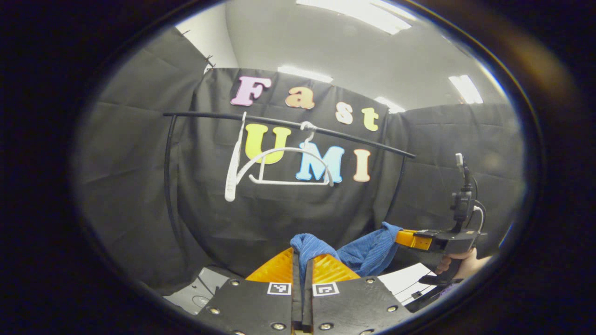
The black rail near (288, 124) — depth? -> I'd estimate 41.4 centimetres.
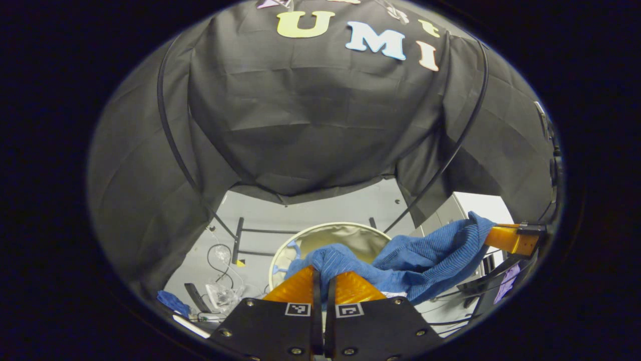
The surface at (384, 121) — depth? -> I'd estimate 87.7 centimetres.
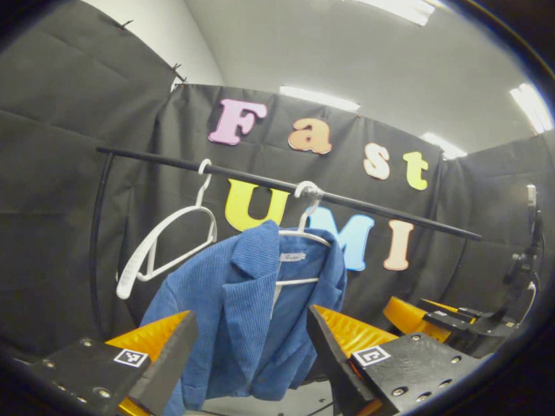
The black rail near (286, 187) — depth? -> I'd estimate 37.5 centimetres.
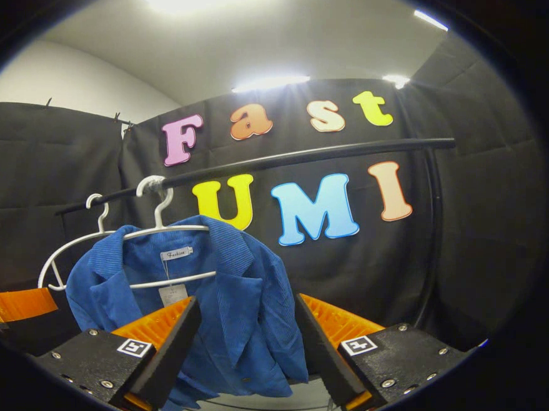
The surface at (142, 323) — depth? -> I'd estimate 8.1 centimetres.
